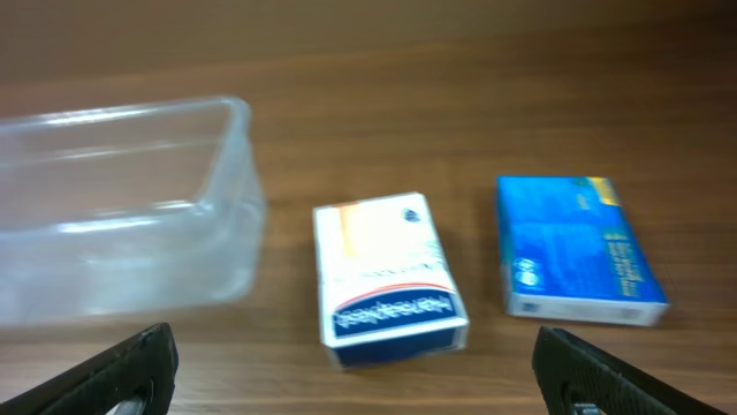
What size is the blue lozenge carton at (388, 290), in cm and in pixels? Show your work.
Actual span: about 11.1 cm
Edge pixels: (374, 198), (399, 359)
Apparent span = sqrt((399 - 374)^2 + (359 - 198)^2) = 163 px
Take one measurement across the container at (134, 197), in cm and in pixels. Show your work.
Actual span: about 15.5 cm
Edge pixels: (116, 108), (137, 311)
Apparent span = sqrt((137 - 116)^2 + (311 - 108)^2) = 204 px
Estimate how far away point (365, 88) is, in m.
0.484
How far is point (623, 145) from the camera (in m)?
0.354
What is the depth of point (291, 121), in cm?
44.4
